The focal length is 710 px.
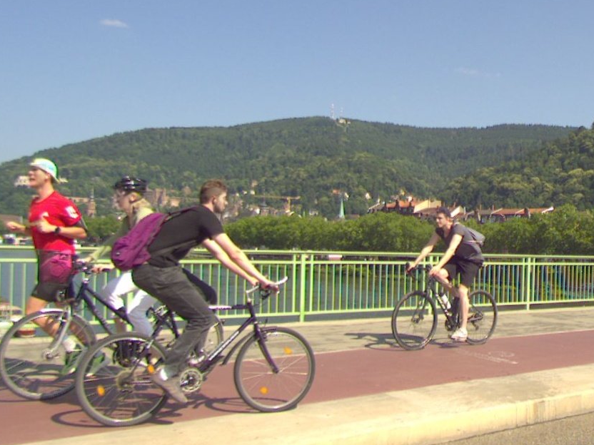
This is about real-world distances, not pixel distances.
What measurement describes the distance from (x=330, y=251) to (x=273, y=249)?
979 mm

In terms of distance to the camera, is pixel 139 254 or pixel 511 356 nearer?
pixel 139 254

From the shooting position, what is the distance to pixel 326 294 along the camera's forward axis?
432 inches

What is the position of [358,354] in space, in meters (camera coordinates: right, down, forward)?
(0.69, 1.42, 7.96)

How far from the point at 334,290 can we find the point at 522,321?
10.4 ft

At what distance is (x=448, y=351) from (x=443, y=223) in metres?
1.51

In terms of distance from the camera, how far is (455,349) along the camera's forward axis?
27.6ft

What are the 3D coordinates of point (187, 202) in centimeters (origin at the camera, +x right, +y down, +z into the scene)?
(-74, -13, 527)

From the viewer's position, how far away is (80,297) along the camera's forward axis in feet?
19.7

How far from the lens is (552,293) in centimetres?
1350

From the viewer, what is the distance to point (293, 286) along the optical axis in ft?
35.1

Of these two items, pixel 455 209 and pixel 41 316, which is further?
pixel 455 209

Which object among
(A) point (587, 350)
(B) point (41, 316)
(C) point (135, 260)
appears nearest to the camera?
(C) point (135, 260)

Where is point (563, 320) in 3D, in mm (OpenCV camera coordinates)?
(4472, 1596, 11343)

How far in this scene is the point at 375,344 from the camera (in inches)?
344

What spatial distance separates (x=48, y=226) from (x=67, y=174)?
1.68 feet

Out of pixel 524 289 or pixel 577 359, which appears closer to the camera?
pixel 577 359

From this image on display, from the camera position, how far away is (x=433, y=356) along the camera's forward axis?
779 centimetres

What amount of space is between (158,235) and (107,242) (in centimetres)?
32

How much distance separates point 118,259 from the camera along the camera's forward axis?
511cm

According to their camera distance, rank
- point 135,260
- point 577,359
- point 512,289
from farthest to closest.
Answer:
point 512,289
point 577,359
point 135,260

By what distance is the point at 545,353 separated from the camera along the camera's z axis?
26.3 ft

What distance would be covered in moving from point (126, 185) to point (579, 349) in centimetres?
560
